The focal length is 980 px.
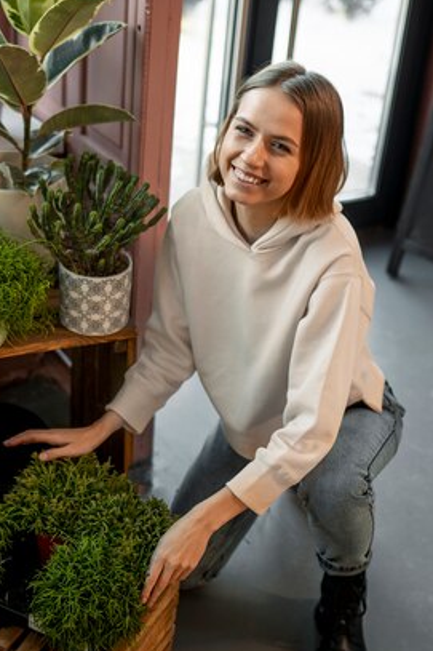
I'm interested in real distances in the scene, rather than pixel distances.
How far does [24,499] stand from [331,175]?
76cm

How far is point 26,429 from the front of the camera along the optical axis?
1931mm

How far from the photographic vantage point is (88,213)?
68.6 inches

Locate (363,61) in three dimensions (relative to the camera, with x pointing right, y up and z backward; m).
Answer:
(0.51, 0.92, -3.44)

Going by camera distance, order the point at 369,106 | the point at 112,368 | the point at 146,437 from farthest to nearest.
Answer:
the point at 369,106 → the point at 146,437 → the point at 112,368

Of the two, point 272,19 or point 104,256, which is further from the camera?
point 272,19

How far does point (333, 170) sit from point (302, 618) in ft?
3.07

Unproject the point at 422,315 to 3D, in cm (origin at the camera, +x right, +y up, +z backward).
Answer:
(67, 3, -320)

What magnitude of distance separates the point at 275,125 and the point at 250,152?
6 centimetres

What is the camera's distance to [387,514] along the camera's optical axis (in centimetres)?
231

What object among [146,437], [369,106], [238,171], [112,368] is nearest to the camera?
[238,171]

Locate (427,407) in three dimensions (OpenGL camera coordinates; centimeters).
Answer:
(59, -23, -273)

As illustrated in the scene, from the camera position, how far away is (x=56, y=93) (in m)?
2.27

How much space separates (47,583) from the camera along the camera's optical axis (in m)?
1.55

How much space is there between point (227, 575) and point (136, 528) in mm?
516

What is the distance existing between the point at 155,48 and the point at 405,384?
1.36m

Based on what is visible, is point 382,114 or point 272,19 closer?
point 272,19

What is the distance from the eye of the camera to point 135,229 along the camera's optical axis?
5.64 feet

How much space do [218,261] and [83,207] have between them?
266mm

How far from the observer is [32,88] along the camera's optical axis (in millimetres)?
1692

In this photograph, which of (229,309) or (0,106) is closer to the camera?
(229,309)

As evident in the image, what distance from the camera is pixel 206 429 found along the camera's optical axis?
100 inches

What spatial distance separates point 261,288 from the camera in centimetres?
171
